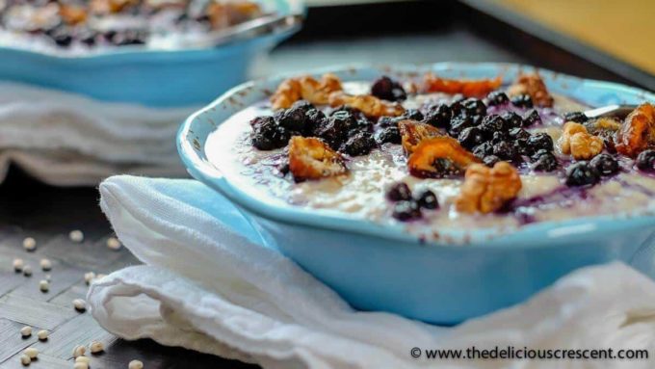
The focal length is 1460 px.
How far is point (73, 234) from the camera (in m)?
0.573
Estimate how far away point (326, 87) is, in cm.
56.2
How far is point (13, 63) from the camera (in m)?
0.639
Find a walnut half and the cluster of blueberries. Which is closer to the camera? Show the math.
Walnut half: at (305, 91), depth: about 56.0 cm
Cluster of blueberries: at (409, 202), depth: about 45.1 cm
Compare the depths: 45.1 < 56.0
Answer: cluster of blueberries
